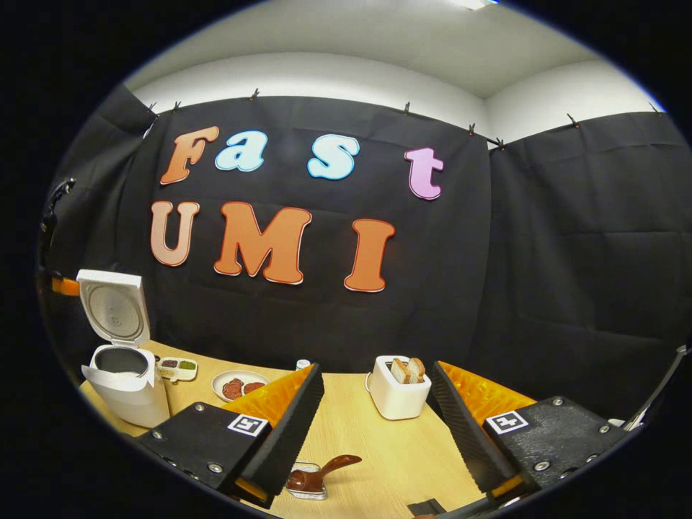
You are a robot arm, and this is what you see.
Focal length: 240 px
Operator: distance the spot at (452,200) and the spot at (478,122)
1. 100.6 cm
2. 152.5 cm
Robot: 1
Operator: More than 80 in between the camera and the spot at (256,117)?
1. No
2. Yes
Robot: 1
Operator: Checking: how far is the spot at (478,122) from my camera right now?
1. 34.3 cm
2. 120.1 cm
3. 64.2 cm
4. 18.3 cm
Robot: 2
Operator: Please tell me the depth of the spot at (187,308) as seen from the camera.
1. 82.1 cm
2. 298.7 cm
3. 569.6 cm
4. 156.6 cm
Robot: 1
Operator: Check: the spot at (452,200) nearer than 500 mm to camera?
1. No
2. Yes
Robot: 1
